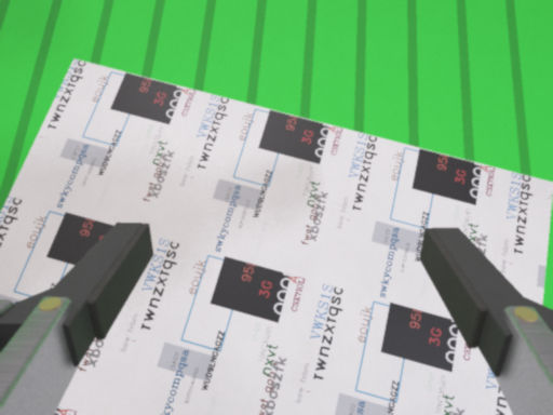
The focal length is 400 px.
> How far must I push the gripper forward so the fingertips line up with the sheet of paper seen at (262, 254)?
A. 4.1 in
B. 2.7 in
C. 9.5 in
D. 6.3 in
B.
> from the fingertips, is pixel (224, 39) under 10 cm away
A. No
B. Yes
A.
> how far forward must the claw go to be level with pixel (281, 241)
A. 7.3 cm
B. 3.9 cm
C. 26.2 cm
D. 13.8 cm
A.
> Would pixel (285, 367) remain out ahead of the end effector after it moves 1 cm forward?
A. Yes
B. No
A.
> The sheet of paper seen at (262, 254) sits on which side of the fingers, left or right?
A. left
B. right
A.
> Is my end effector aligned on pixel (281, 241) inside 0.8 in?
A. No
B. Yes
A.
